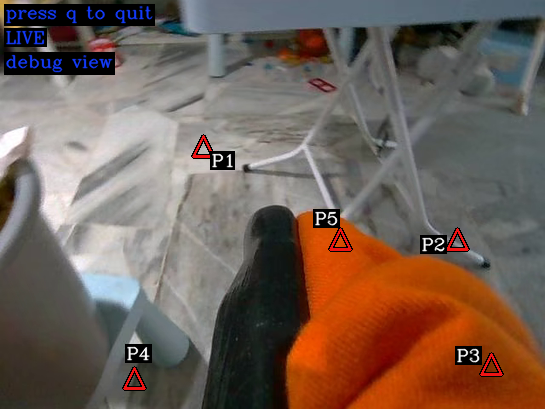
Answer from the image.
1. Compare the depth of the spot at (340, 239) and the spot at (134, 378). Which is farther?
spot at (134, 378)
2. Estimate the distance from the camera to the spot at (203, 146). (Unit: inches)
50.2
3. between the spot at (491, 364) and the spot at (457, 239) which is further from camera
spot at (457, 239)
